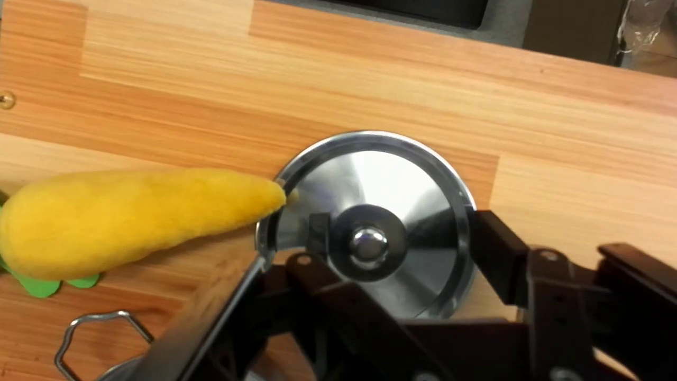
From the yellow plush carrot at (137,220), how far is the lid at (368,233)? 3.7 inches
Depth reading at the yellow plush carrot at (137,220)? 5.7 inches
What depth would a depth sensor at the camera report for the lid at (368,233)? 6.9 inches
camera distance: point (589,85) less than point (585,339)? Return a boolean. False
distance from point (71,64) to point (306,245)? 5.2 inches
